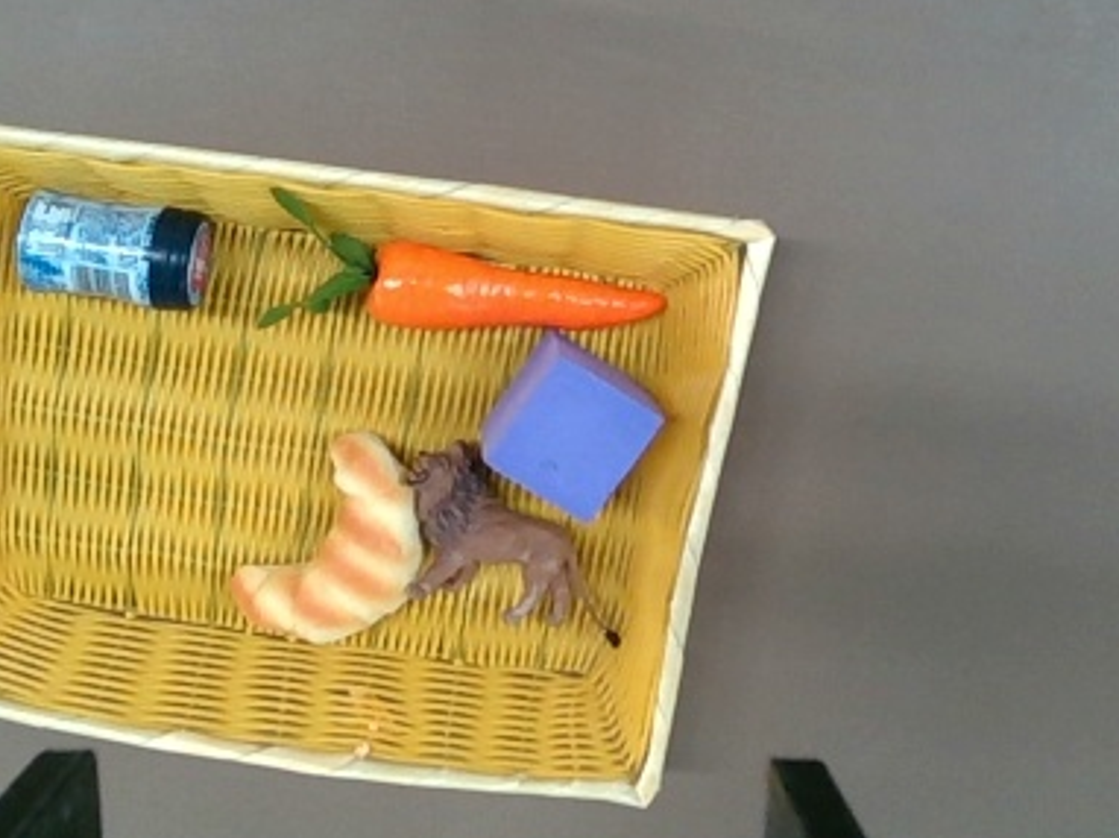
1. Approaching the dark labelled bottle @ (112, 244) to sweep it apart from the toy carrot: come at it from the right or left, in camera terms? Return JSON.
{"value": "right"}
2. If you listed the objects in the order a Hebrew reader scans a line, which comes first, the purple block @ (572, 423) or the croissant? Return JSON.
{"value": "the purple block"}
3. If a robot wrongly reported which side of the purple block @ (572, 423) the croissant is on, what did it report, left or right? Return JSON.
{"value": "right"}
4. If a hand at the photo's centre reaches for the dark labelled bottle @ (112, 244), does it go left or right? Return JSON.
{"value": "left"}
